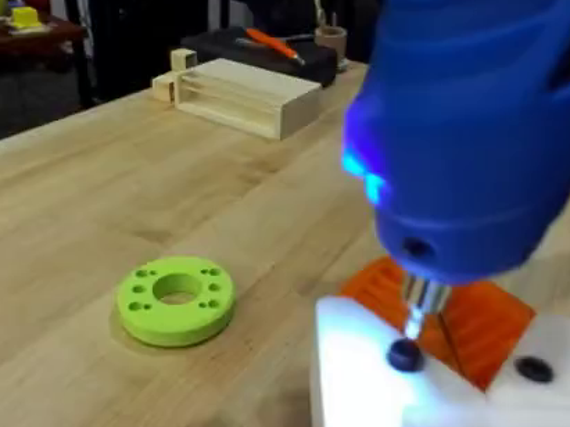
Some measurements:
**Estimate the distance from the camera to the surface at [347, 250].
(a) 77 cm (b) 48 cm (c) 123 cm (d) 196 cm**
b

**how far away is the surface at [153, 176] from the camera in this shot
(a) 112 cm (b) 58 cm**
b

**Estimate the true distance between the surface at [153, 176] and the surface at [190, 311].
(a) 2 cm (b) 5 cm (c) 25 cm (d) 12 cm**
c

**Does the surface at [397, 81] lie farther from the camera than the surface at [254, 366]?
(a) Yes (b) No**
b

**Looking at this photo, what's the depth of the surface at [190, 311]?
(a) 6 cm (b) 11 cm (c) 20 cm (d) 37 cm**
d

